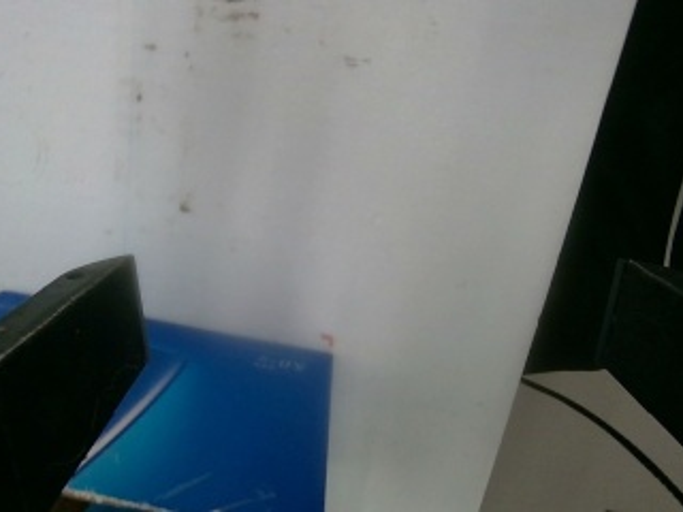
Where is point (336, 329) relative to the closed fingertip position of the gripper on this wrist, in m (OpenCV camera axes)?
(-0.010, 0.046, 0.221)

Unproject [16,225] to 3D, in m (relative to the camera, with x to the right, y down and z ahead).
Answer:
(-0.230, -0.022, 0.317)

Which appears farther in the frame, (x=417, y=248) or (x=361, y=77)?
(x=417, y=248)

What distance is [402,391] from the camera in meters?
0.35

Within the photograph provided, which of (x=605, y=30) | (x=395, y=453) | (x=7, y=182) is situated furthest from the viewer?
(x=395, y=453)

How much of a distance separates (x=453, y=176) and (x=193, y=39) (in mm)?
187

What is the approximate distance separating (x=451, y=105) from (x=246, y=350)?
0.690 ft

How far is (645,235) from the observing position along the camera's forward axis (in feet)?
1.32

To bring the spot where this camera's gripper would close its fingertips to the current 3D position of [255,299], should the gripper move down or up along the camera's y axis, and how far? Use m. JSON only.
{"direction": "down", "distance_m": 0.024}

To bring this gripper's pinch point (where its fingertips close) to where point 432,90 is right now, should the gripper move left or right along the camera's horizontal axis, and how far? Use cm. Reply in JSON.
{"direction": "right", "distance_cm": 5.1}

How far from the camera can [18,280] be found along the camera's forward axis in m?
0.33

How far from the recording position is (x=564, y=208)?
1.027 feet

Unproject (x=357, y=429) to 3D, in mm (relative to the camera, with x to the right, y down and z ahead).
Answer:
(12, 134, 357)

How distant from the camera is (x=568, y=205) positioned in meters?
0.31

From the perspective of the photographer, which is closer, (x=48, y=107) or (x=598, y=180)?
(x=48, y=107)

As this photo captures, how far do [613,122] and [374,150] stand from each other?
0.22 metres

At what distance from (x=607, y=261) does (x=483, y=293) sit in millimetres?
163

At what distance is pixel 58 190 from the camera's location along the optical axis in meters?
0.31

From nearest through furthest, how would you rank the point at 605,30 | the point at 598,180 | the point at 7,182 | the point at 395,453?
the point at 605,30 < the point at 7,182 < the point at 395,453 < the point at 598,180

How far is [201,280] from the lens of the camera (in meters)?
0.33

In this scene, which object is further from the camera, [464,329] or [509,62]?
[464,329]

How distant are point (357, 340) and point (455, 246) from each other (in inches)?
3.80

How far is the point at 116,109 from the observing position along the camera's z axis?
296 millimetres

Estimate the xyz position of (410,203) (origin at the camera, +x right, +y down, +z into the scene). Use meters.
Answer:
(0.046, -0.035, 0.312)

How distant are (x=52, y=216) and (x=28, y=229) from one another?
2.1cm

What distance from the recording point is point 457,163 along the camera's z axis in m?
0.30

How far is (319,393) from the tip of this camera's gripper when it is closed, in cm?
18.8
